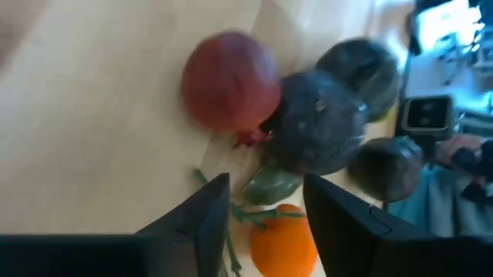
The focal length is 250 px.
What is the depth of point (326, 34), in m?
0.218
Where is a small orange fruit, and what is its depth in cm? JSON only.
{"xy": [283, 249], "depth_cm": 13.8}
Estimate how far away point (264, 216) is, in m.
0.142
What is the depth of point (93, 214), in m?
0.109
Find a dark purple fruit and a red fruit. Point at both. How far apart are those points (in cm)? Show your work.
Dark purple fruit: pixel (316, 124), depth: about 13.3 cm
Red fruit: pixel (229, 79), depth: about 10.9 cm
Difference across the image: about 4.8 cm
Depth difference = 13.3 - 10.9 = 2.4 cm
Distance = sqrt(difference across the image^2 + depth difference^2) = sqrt(4.8^2 + 2.4^2) = 5.4 cm
